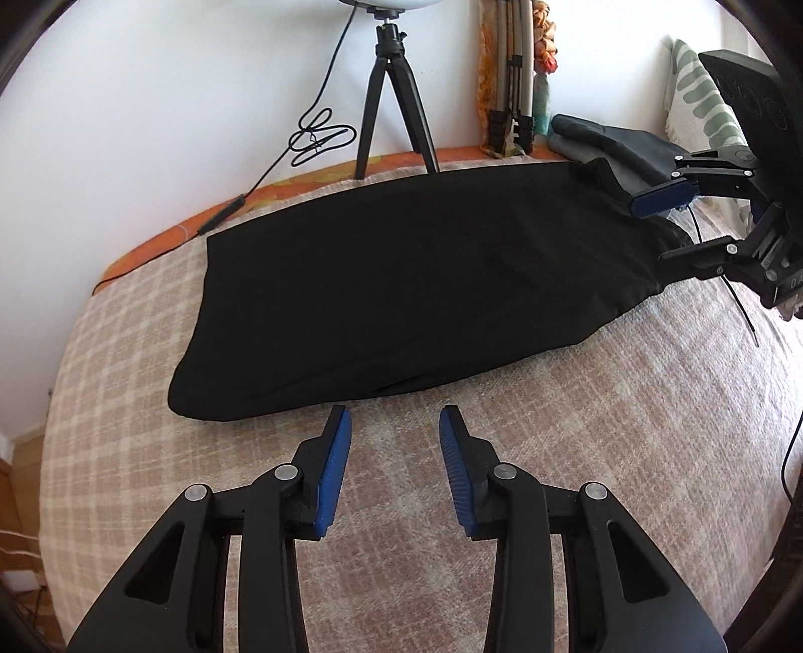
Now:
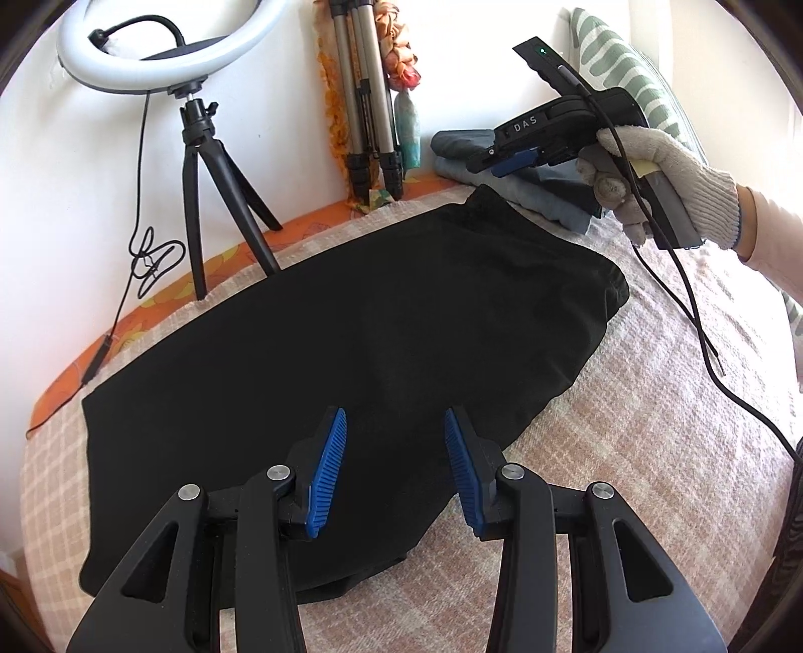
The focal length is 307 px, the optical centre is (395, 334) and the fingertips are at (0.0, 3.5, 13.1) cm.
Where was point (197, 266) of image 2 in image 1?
[364, 151]
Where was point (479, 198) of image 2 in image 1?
[596, 165]
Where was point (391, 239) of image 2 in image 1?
[526, 176]
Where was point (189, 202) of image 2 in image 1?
[371, 101]
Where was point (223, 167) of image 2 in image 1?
[411, 81]
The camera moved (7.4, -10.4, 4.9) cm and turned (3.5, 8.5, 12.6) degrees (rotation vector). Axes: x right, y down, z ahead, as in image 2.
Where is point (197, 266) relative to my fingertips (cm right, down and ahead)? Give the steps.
Match in image 1: (364, 151)
Lens distortion: too large to triangulate
Depth ≈ 25.2 cm
Right of the camera ≈ -19.5 cm
Down from the camera ≈ -6.7 cm
Offset = (right, down, depth) - fingertips = (-19.5, -6.7, 25.2) - (0.0, 3.5, 13.1) = (-19.5, -10.2, 12.1) cm
Would the fingertips close on that exact spot? no
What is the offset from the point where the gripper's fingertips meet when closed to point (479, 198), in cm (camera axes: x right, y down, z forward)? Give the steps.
Match in image 1: (596, 165)
Lens distortion: too large to triangulate
Depth ≈ 28.8 cm
Right of the camera ≈ 8.7 cm
Down from the camera ≈ -14.1 cm
Offset = (right, down, depth) - fingertips = (8.7, -14.1, 28.8) - (0.0, 3.5, 13.1) = (8.7, -17.6, 15.7) cm
Would the fingertips close on that exact spot? no
